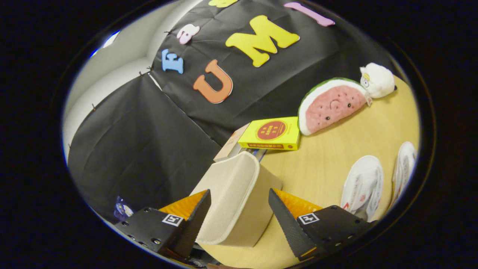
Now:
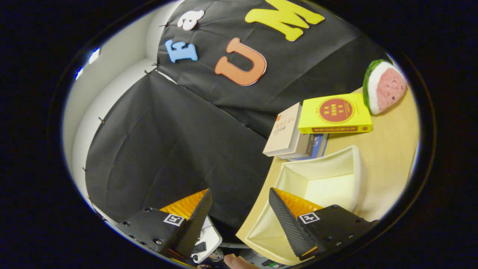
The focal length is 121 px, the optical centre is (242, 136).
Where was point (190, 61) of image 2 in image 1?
[177, 73]
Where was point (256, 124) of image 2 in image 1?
[220, 138]
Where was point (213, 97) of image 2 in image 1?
[188, 109]
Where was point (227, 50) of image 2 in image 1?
[206, 70]
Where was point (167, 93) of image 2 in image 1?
[153, 98]
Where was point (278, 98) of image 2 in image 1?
[238, 117]
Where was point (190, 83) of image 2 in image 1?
[172, 92]
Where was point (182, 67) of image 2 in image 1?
[169, 77]
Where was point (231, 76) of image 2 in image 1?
[205, 93]
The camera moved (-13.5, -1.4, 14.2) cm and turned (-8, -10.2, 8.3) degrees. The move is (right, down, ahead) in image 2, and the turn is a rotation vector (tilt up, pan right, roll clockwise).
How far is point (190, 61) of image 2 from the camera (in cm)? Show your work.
Match in image 1: (177, 73)
Lens distortion: too large to triangulate
Depth by eye ≈ 68.7 cm
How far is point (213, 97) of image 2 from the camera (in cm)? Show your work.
Match in image 1: (188, 109)
Lens distortion: too large to triangulate
Depth by eye ≈ 90.8 cm
